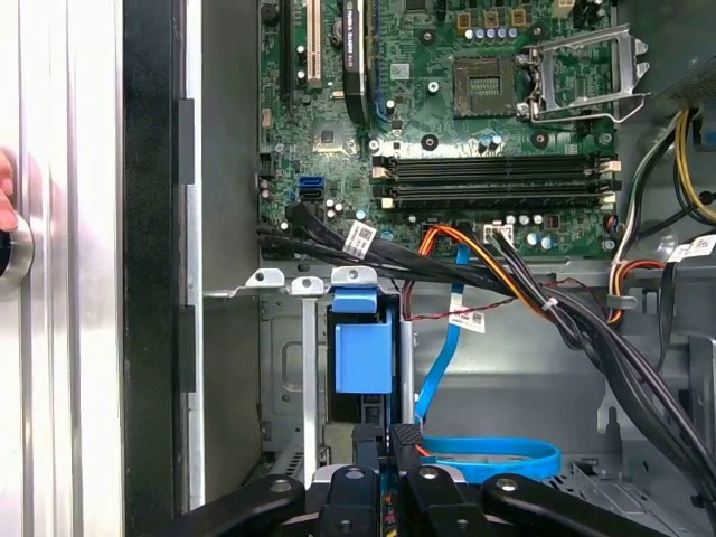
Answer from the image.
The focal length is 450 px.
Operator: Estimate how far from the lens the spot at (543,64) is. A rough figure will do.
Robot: 0.30 meters.
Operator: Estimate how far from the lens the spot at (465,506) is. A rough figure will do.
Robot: 0.09 meters.
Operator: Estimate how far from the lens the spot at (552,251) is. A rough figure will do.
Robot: 0.30 meters.
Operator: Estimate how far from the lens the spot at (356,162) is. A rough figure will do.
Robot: 0.31 meters.
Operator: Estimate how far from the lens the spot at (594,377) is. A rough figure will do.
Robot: 0.31 meters.
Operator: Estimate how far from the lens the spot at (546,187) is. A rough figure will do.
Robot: 0.29 meters.
